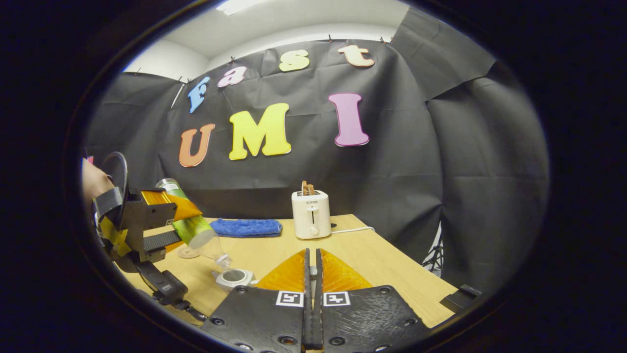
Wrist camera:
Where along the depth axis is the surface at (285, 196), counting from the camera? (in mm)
743 mm

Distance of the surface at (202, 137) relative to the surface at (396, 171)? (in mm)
1134 mm

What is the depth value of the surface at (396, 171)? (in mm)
675 mm

